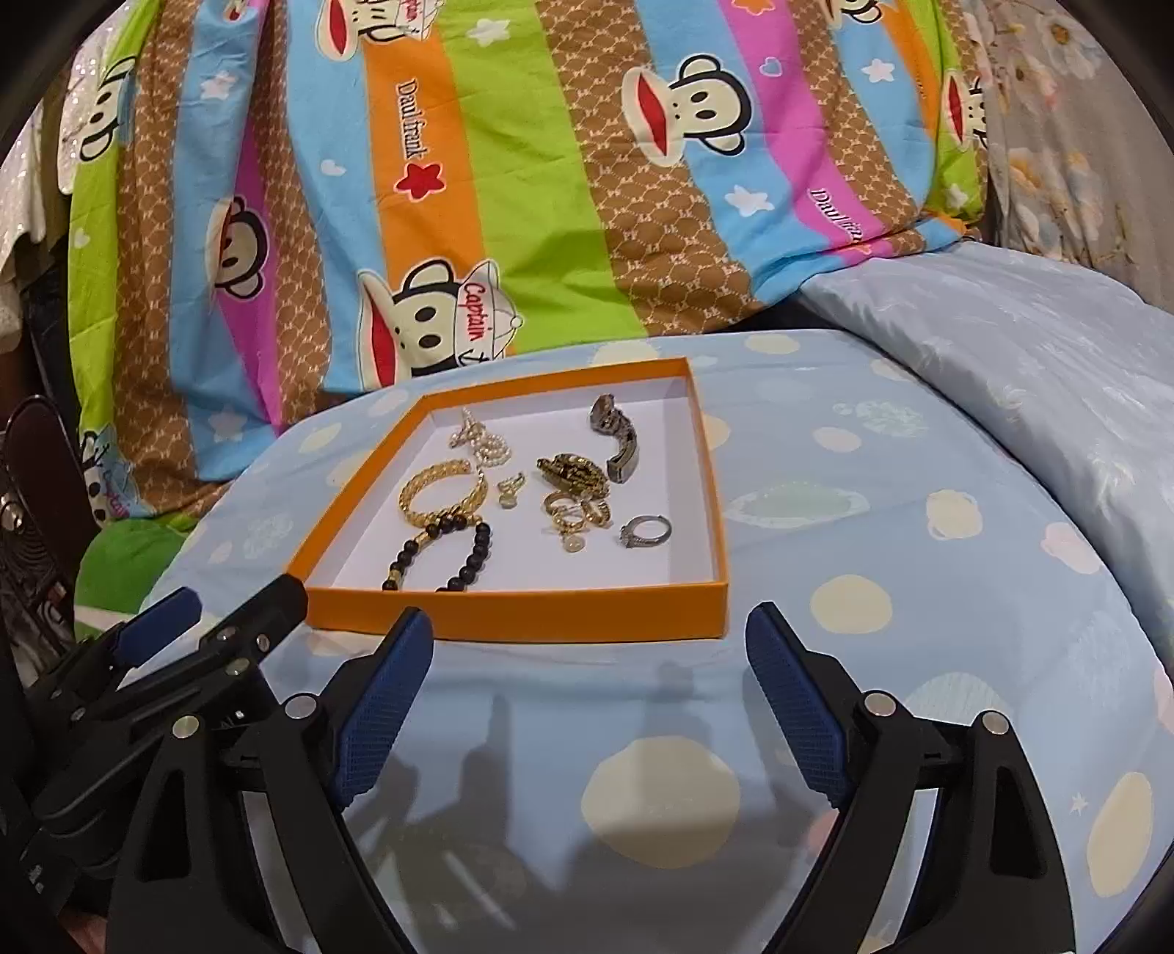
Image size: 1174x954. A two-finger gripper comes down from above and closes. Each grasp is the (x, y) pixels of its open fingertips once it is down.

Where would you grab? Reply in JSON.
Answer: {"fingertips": [[569, 692], [599, 578]]}

